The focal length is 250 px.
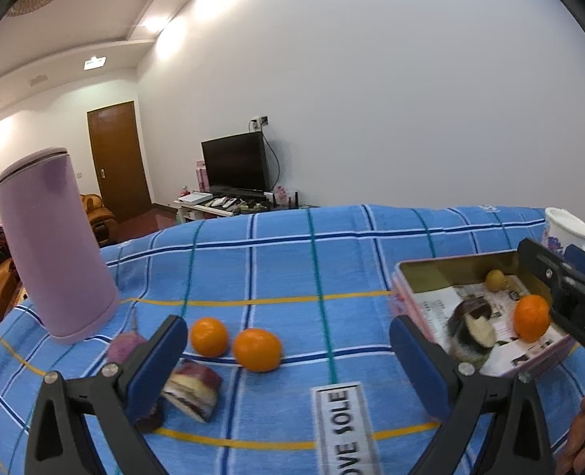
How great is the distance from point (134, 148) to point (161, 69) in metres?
1.617

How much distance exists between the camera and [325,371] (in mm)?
173

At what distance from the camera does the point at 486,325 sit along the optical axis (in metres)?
0.142

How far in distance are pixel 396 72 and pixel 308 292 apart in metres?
1.295

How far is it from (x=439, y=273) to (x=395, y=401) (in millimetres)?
151

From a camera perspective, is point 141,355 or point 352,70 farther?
point 352,70

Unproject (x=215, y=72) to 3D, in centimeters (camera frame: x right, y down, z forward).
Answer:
(-69.7, -153.9, 180.5)

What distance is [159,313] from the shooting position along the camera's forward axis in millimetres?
248

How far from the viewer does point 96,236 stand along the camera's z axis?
2.386m

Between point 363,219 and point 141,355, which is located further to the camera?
point 363,219

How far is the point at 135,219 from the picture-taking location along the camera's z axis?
3.567 meters

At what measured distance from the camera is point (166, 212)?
3676mm

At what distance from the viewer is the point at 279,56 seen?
1.372 meters

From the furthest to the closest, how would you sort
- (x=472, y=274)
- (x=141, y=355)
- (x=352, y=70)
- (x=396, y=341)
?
(x=352, y=70), (x=472, y=274), (x=396, y=341), (x=141, y=355)

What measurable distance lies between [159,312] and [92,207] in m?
3.645

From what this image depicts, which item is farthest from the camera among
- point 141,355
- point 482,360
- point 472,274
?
point 472,274

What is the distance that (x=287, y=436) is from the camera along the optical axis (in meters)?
0.123

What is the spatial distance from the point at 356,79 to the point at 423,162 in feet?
1.948

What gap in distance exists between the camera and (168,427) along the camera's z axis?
0.125 m

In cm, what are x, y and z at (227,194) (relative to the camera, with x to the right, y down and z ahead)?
(-56.8, -37.4, 206.1)

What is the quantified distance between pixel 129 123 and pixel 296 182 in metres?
3.657

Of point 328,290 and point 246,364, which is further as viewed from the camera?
point 328,290

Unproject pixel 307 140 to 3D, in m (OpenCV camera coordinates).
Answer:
(0.097, -0.639, 1.522)
